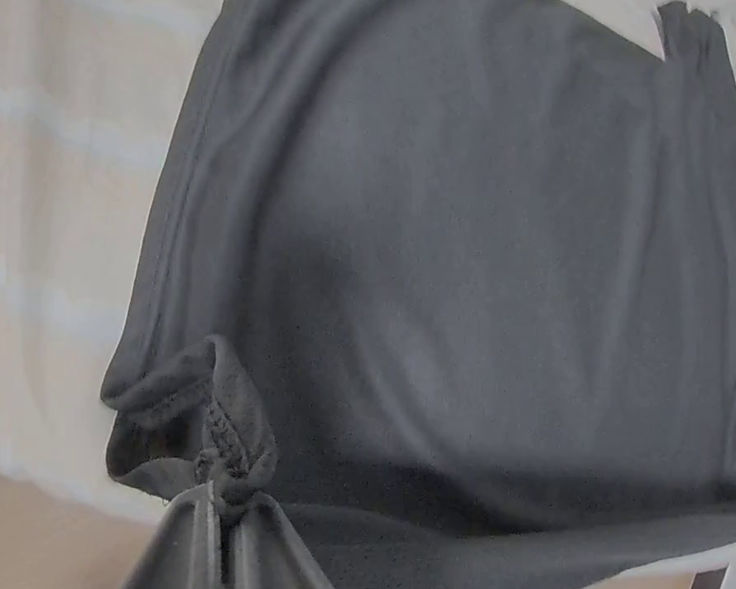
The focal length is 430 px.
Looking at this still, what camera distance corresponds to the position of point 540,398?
0.720 feet

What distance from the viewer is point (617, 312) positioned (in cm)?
25.7

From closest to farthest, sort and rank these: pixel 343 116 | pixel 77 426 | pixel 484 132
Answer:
1. pixel 77 426
2. pixel 343 116
3. pixel 484 132

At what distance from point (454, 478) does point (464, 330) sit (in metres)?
0.066

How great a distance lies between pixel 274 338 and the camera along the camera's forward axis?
0.557 feet

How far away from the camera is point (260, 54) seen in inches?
7.26

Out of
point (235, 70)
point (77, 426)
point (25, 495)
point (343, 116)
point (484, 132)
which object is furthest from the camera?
point (25, 495)

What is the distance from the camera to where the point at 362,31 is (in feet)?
0.696

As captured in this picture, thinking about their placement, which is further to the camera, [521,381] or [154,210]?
[521,381]

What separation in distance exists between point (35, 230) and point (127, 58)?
9.5cm

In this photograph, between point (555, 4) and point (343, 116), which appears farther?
point (555, 4)

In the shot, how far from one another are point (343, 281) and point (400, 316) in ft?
0.098

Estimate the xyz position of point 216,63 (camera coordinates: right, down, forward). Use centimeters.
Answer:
(-6.5, -10.8, 17.5)

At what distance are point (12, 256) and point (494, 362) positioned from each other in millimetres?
220

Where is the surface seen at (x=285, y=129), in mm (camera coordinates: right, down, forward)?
(-34, -74, 185)

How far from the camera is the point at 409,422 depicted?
19.3 cm

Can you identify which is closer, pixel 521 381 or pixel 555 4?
pixel 521 381

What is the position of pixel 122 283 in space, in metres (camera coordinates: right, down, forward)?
(-0.098, -0.004, 0.154)

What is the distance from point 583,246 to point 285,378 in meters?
0.191

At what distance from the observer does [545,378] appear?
222 mm

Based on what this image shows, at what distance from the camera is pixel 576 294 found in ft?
0.800

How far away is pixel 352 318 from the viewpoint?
0.183 meters

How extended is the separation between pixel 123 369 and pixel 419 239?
0.141 m
